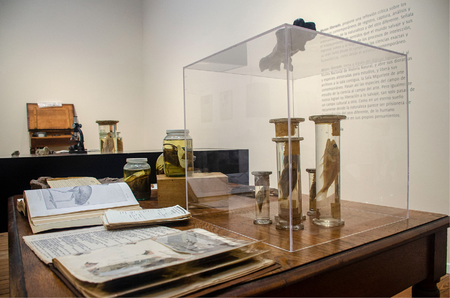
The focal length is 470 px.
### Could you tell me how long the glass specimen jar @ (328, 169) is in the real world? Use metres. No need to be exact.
About 0.3 m

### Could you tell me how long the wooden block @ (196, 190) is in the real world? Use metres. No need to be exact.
About 0.2 m

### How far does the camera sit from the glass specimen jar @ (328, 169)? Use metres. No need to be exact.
About 1.3 m

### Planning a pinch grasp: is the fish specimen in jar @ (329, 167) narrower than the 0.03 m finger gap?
Nope

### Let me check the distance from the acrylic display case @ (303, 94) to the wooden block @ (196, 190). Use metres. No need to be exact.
About 0.5 m

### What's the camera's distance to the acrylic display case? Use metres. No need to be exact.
About 1.3 m

